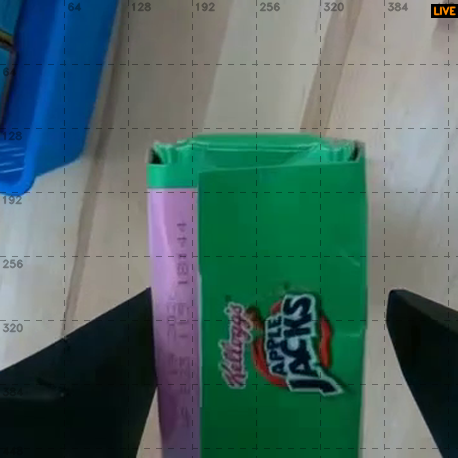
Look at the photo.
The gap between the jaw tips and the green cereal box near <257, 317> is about 1.5 inches.
